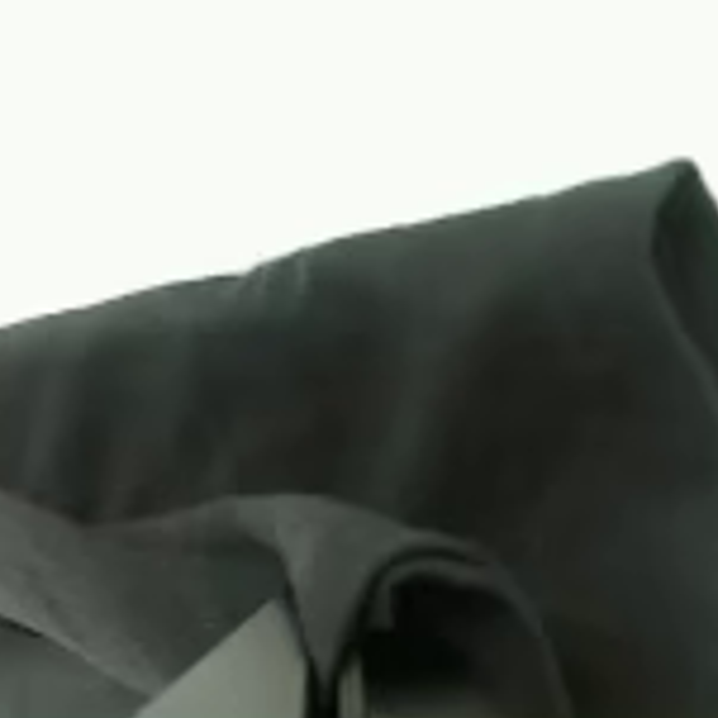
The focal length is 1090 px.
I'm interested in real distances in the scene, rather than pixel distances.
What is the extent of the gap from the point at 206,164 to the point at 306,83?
4.0 cm

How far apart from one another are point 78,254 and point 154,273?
36 millimetres

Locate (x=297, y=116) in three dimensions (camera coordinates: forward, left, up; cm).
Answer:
(23.9, 1.4, 5.3)

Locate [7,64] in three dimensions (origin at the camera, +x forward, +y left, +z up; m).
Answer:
(0.315, 0.102, 0.085)

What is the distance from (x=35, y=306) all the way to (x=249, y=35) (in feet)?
0.418

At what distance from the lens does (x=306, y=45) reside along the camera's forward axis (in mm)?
233

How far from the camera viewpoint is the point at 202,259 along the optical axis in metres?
0.272

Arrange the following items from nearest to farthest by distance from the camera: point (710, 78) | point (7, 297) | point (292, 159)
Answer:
point (710, 78), point (292, 159), point (7, 297)

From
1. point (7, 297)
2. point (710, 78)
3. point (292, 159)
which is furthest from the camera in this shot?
point (7, 297)

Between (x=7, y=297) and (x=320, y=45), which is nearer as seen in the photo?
(x=320, y=45)

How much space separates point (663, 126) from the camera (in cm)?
18.1

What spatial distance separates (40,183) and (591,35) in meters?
0.184

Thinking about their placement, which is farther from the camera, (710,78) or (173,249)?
(173,249)

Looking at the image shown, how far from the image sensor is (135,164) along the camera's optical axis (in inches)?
11.14

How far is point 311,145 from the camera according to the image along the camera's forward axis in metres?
0.237

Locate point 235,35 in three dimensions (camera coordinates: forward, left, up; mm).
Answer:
(248, 28, 73)

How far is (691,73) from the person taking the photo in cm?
17.6

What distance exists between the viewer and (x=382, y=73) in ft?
0.721

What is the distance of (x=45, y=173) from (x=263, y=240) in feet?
0.306

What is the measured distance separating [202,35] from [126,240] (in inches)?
2.45

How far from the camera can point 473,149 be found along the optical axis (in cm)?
20.8

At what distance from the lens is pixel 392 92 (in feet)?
0.719
